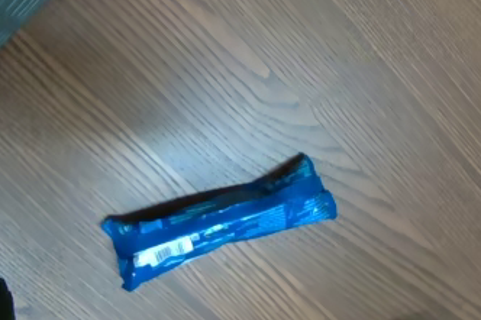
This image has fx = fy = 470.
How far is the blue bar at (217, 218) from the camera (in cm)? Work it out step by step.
True size ≈ 18.1 cm
Edge pixels: (117, 254), (320, 182)
Apparent size = √((320 − 117)² + (254 − 182)²) = 215 px
Depth = focal length × true size / apparent size = 470 × 18.1 / 215 = 39.6 cm
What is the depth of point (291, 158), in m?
0.435
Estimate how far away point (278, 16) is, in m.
0.420
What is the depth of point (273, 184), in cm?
42.3
